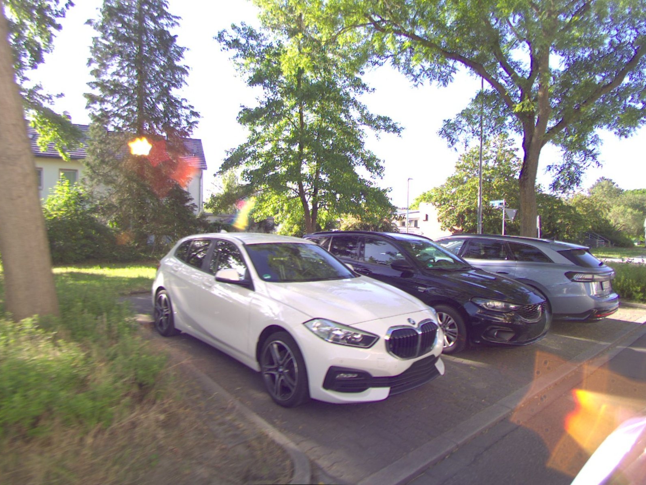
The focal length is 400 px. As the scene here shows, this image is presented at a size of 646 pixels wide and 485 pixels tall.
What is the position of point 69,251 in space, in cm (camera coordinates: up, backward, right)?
(-33, -1552, -1019)

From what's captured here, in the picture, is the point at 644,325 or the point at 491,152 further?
the point at 491,152

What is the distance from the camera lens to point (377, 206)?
720 inches

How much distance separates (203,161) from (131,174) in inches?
543

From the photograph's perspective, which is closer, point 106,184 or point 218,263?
point 218,263

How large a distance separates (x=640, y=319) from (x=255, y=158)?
48.3 feet

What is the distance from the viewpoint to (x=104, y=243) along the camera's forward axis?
625 inches

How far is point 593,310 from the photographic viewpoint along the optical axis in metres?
6.50

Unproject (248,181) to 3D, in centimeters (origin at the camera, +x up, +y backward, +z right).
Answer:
(260, -1770, -332)

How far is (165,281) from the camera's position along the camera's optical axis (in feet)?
17.7

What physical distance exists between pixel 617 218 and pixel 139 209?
56045 millimetres

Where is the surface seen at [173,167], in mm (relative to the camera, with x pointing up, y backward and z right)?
(3818, -20656, -7886)

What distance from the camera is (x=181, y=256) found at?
5484 mm

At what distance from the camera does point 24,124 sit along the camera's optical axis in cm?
347

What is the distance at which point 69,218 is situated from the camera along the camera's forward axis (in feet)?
50.8

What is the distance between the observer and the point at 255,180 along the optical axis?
1632cm

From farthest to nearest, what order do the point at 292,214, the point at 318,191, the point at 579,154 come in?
1. the point at 292,214
2. the point at 318,191
3. the point at 579,154

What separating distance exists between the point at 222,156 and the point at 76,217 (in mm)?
6730

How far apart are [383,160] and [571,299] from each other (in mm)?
15097

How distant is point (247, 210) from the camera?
18.7 meters

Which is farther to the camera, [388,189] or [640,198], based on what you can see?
[640,198]

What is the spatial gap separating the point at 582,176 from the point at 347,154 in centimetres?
834

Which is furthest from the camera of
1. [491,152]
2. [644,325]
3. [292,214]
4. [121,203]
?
[491,152]
